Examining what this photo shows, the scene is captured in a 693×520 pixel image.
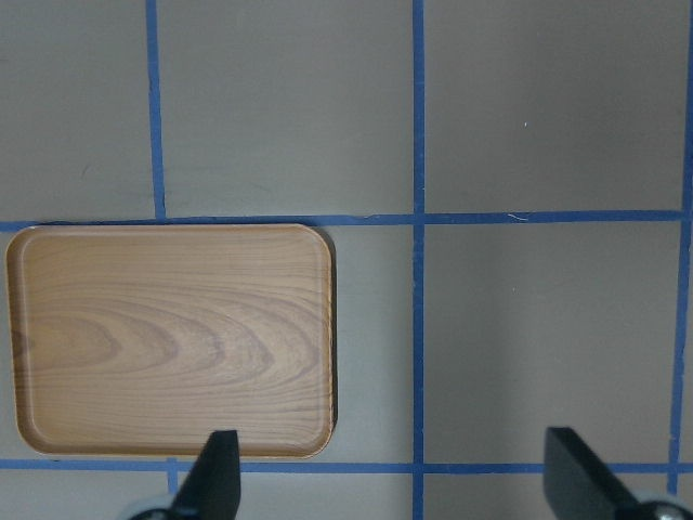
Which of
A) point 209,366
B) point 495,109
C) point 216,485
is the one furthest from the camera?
point 209,366

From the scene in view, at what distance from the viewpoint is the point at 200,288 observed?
481 millimetres

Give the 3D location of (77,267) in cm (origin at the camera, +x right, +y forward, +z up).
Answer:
(-26.2, 48.3, -0.5)

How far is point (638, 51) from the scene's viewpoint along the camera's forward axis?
446 mm

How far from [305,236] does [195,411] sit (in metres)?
0.203

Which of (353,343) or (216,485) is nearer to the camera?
(216,485)

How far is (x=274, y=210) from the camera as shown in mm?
472

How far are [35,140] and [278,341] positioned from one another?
300 mm

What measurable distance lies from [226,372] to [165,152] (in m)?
0.217

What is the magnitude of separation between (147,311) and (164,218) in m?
0.091

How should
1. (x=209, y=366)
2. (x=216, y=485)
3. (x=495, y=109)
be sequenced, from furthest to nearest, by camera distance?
(x=209, y=366) → (x=495, y=109) → (x=216, y=485)

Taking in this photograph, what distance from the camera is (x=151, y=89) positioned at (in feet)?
1.533

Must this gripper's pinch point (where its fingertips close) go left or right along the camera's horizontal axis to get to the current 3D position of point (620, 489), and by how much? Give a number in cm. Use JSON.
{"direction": "right", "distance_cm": 4.9}

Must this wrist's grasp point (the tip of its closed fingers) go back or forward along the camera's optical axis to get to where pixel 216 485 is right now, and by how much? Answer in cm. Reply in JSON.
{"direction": "back", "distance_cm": 3.6}

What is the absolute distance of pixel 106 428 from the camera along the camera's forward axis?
0.497 m

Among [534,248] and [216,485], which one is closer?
[216,485]

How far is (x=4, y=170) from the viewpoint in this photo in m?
0.480

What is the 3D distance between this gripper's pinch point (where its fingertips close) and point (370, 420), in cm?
33.9

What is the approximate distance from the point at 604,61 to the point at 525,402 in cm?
32.1

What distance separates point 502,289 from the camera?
0.470 meters

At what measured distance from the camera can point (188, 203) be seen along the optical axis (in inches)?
18.71

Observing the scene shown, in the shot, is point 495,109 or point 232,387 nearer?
point 495,109

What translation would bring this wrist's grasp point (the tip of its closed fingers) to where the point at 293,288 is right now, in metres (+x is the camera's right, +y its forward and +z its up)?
(-0.065, 0.316, 0.032)

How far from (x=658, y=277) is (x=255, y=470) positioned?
1.395 ft

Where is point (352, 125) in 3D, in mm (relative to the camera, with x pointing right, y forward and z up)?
(3, 463, 126)

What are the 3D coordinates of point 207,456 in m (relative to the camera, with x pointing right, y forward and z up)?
(-0.037, 0.131, -0.051)

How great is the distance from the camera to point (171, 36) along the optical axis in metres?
0.462
